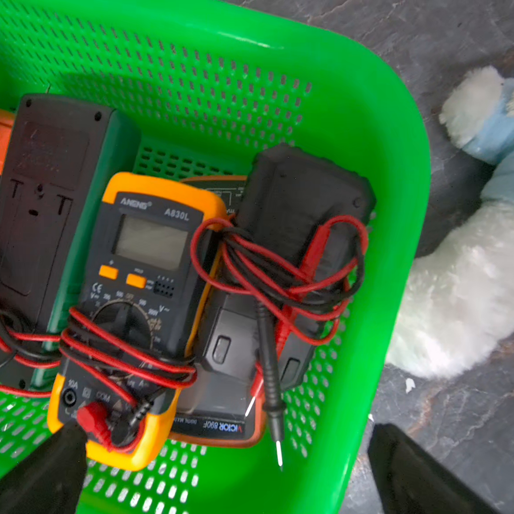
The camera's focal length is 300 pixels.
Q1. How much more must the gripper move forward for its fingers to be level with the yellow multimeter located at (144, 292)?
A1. 6.9 centimeters

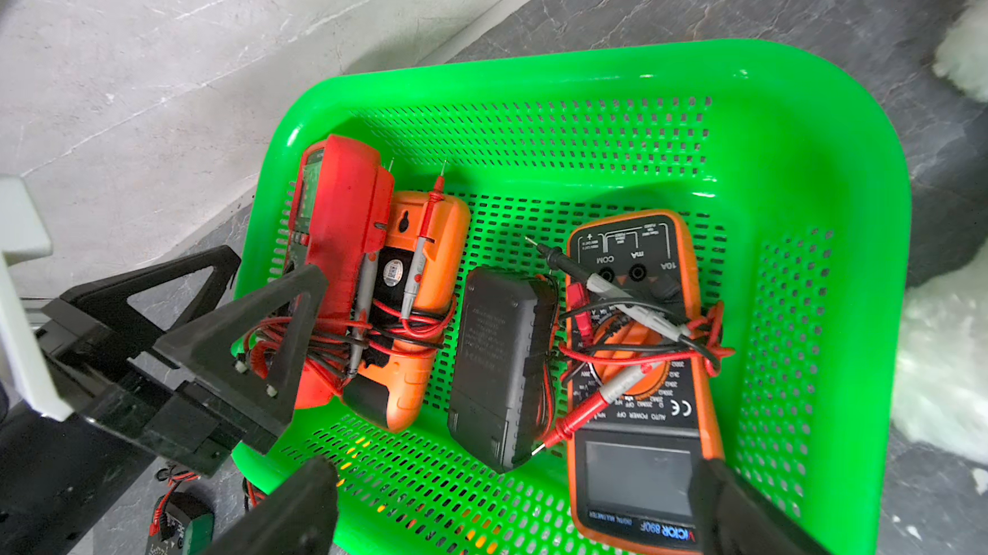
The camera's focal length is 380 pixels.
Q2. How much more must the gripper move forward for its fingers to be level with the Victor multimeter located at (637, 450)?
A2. 7.6 centimeters

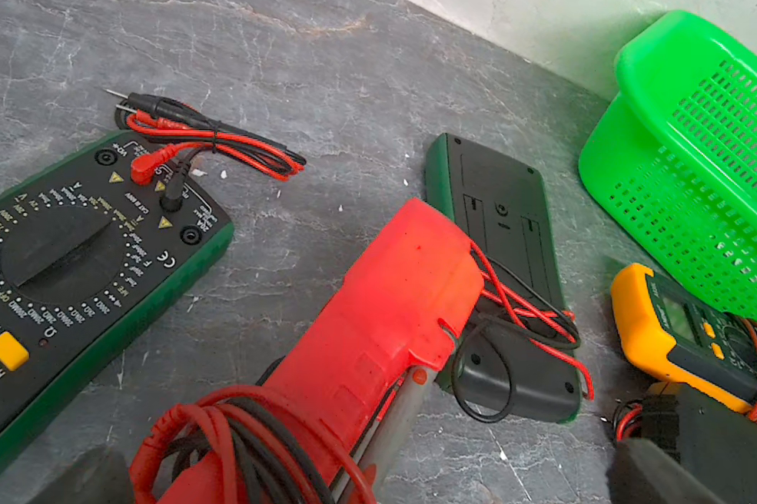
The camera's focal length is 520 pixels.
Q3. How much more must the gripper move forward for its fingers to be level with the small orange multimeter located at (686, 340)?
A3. 17.7 centimeters

